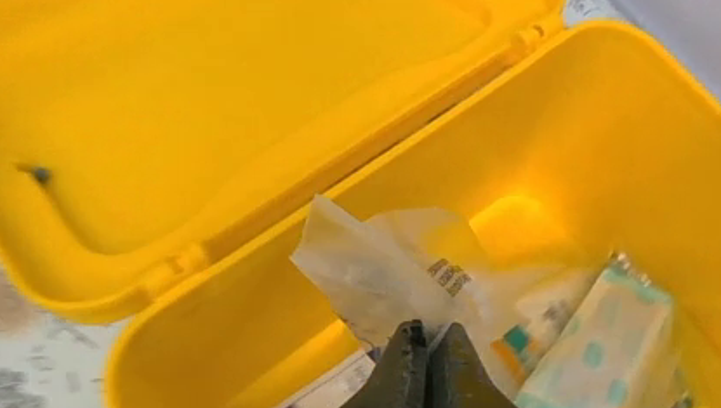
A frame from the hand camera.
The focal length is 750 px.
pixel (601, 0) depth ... 17.3 inches
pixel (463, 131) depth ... 10.2 inches
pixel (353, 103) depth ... 10.5 inches
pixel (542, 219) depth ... 14.5 inches
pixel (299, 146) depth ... 10.1 inches
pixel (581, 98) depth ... 12.2 inches
